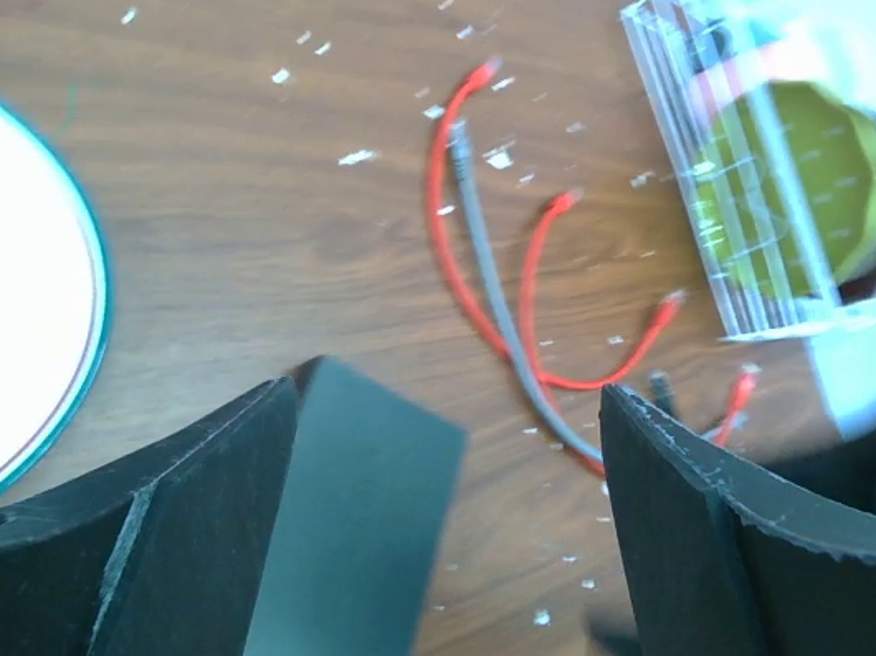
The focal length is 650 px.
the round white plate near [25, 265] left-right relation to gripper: Left
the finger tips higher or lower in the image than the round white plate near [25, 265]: Lower
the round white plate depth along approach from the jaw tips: 4.0 inches
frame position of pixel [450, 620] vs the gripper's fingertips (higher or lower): Lower
